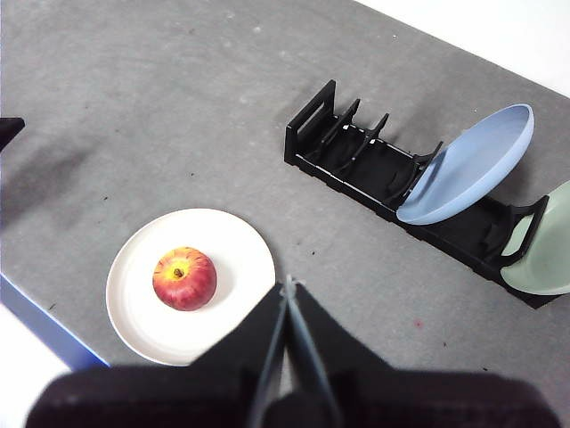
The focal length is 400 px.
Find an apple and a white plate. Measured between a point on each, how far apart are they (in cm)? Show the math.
Apple: at (184, 276), depth ≈ 44.6 cm
White plate: at (171, 336), depth ≈ 47.1 cm
Difference across the image ≈ 7.7 cm
Depth difference = 47.1 - 44.6 = 2.5 cm
Distance = sqrt(difference across the image^2 + depth difference^2) = sqrt(7.7^2 + 2.5^2) = 8.1 cm
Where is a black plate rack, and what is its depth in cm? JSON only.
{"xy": [461, 236], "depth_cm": 56.7}
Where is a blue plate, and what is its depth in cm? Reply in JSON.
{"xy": [474, 164], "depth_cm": 50.8}
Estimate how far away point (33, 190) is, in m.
0.560
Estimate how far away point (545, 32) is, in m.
0.670
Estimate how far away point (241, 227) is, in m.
0.542
